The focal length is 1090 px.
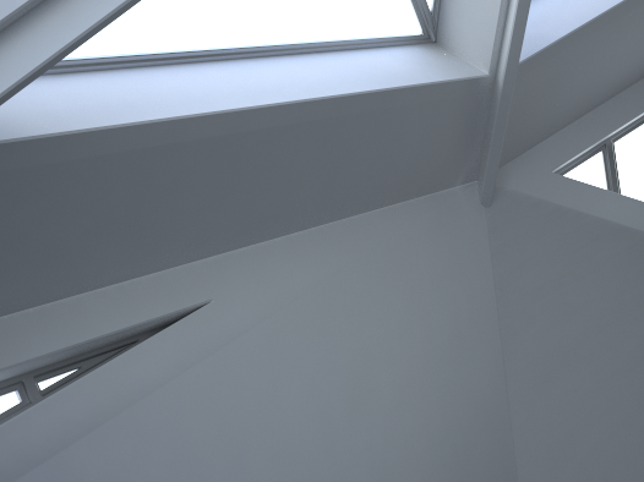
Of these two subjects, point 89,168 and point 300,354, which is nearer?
point 89,168

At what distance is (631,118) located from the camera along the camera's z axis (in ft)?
58.2

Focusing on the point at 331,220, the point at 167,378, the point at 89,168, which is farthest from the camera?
the point at 331,220

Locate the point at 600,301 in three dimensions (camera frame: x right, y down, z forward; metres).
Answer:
(4.43, 0.96, 16.94)

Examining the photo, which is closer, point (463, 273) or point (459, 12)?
point (459, 12)

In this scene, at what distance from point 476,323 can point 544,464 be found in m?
2.42

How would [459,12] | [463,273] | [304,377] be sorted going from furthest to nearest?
[463,273] → [459,12] → [304,377]

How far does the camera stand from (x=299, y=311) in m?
13.2

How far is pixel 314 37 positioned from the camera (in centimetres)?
1374

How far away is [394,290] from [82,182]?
5565mm

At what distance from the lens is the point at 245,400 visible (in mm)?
12231

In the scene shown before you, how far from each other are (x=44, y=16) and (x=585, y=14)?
31.6 ft

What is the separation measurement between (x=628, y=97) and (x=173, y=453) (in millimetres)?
10382

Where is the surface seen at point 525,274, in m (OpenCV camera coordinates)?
(3.21, 0.53, 16.91)

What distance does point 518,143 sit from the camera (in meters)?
17.1

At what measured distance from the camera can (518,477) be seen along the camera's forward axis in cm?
1614

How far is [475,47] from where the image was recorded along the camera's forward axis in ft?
50.3

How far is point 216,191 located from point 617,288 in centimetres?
781

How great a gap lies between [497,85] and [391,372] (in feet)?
14.6

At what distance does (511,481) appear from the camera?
1599 cm

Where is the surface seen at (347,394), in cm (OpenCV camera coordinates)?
(31, 192, 1356)

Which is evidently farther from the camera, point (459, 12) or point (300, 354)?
point (459, 12)

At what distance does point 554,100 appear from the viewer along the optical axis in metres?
16.9
